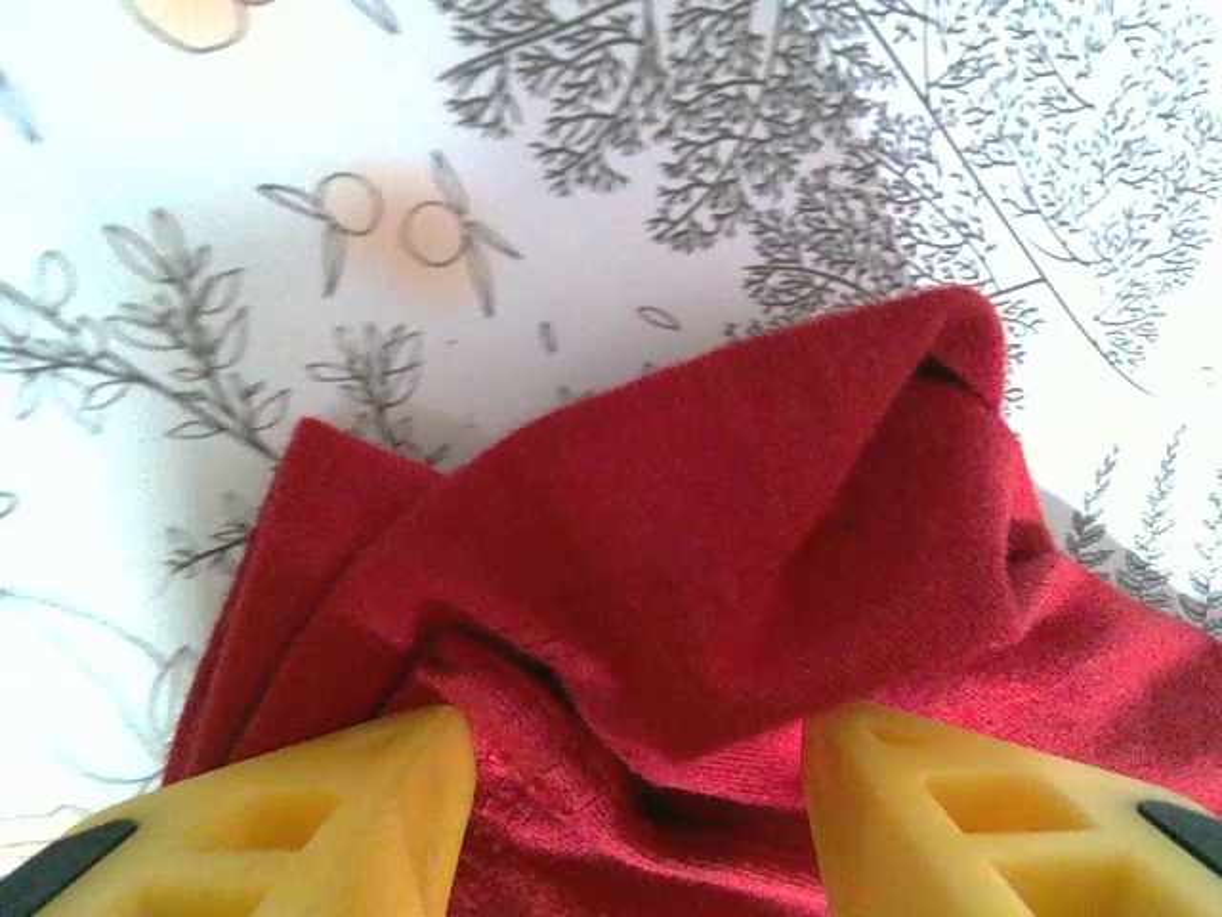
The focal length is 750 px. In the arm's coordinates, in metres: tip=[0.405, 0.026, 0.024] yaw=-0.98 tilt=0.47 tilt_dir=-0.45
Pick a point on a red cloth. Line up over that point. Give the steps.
Red cloth: pixel (770, 533)
Going straight down, the gripper lands at: (631, 732)
Gap right in the image ≈ 0.016 m
Gap up in the image ≈ 0.025 m
Image right, in the arm's axes = (cos(yaw), sin(yaw)) = (cos(-0.98), sin(-0.98)) = (0.557, -0.830)
Image up, in the arm's axes = (-sin(yaw), cos(yaw)) = (0.830, 0.557)
Move = gap right * image right + gap up * image up = 0.016 * (0.557, -0.830) + 0.025 * (0.830, 0.557) = (0.030, 0.001) m
Target = tip + move = (0.405, 0.026) + (0.030, 0.001) = (0.435, 0.027) m
Distance to move = sqrt(0.030^2 + 0.001^2) = 0.030 m
Lined up to begin with (within 0.02 m)? 0.030 >= 0.02, so no
